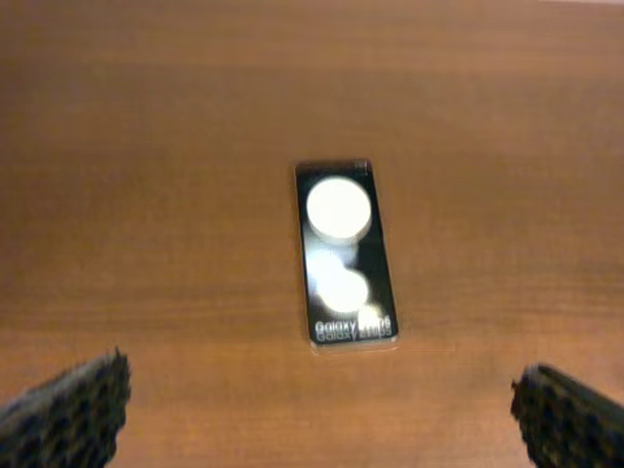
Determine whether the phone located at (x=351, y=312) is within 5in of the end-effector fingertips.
no

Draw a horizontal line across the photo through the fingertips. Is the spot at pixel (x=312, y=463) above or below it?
below

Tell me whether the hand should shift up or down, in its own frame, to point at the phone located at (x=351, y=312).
down

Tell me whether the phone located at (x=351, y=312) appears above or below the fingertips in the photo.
above

